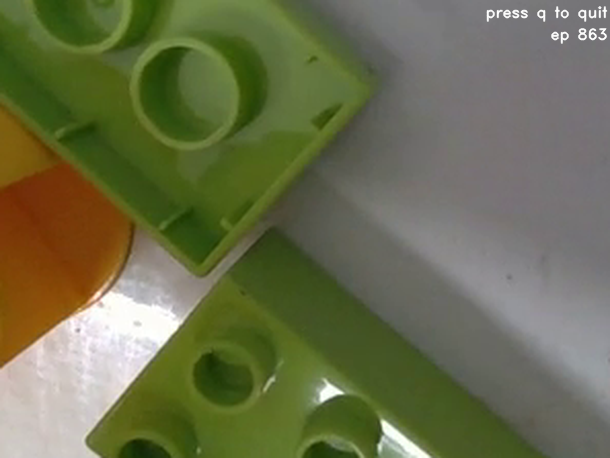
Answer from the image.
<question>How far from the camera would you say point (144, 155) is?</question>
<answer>104 mm</answer>
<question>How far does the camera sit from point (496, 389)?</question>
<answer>110 mm</answer>
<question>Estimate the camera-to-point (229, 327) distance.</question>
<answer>97 mm</answer>
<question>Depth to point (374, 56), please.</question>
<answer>101 mm</answer>
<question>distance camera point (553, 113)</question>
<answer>97 mm</answer>
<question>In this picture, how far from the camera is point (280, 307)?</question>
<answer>97 mm</answer>
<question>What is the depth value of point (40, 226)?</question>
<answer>98 mm</answer>
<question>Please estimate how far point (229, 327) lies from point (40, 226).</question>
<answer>24 mm</answer>
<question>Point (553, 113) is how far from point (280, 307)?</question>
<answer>41 mm</answer>
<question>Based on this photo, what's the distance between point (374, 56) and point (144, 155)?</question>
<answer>31 mm</answer>
